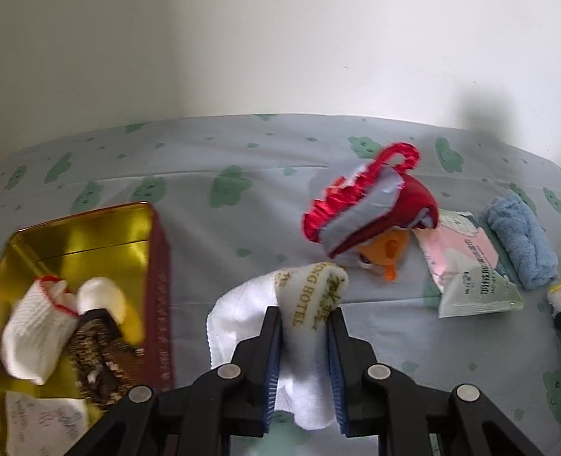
Is the spot at (173, 20) nearer the camera than the spot at (367, 297), or is it the reverse?
=> spot at (367, 297)
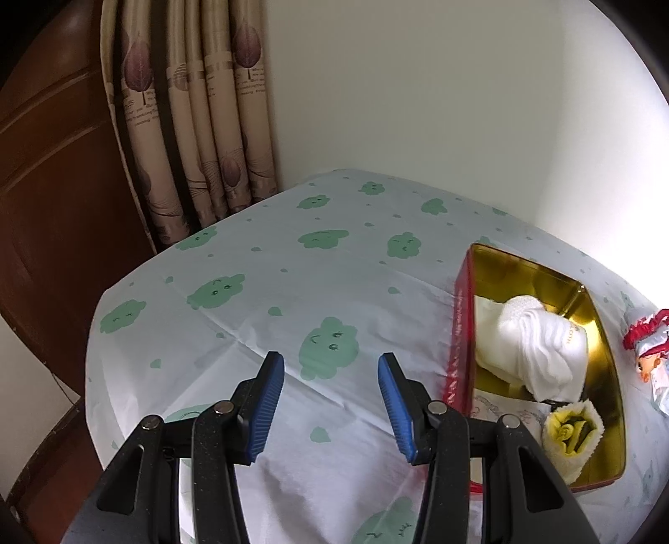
Is the spot at (354, 451) nearer the camera than the spot at (391, 350), or is it the reverse?
=> spot at (354, 451)
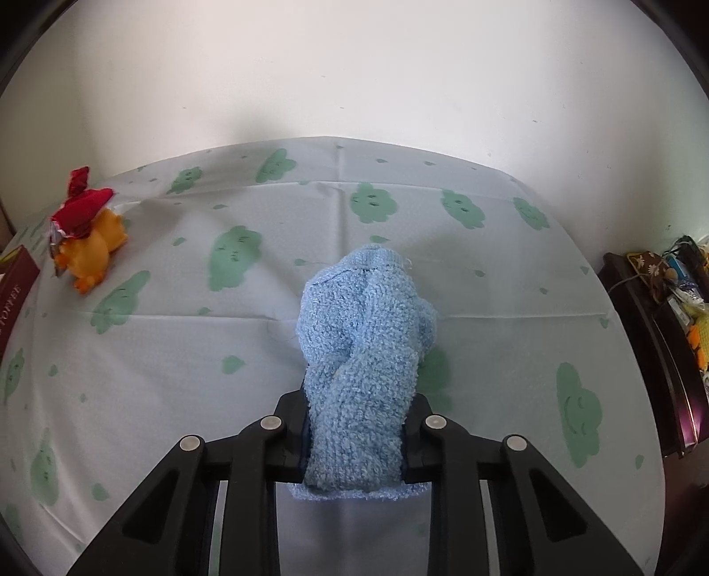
Is the spot at (250, 94) nearer the camera than the spot at (248, 322), or is it the reverse?
=> spot at (248, 322)
